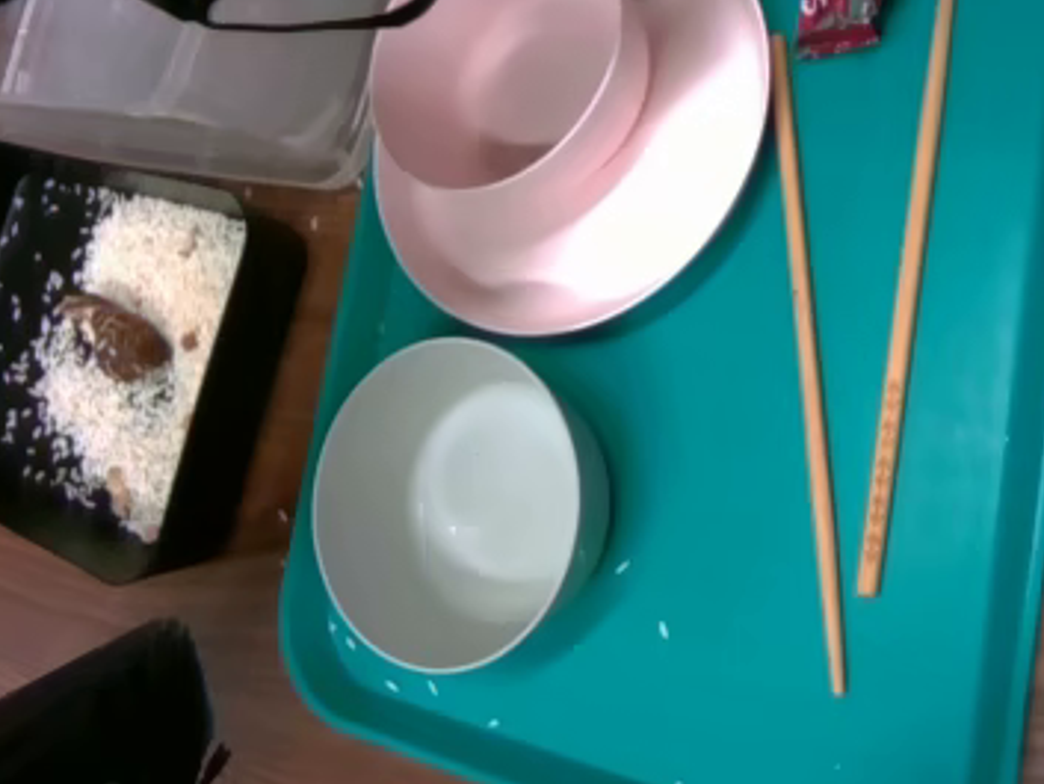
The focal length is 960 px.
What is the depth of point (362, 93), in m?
0.468
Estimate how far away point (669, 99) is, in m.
0.384
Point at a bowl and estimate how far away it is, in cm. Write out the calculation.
Location: (462, 483)
Edge pixels: (342, 613), (555, 399)
Apparent span = sqrt((555 - 342)**2 + (613 - 399)**2) = 302 px
True span ~ 11.3 cm
Depth = focal length * true span / apparent span = 960 * 11.3 / 302 = 35.9 cm
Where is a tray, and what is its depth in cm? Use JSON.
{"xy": [658, 723], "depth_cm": 34.9}
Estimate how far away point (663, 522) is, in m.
0.361
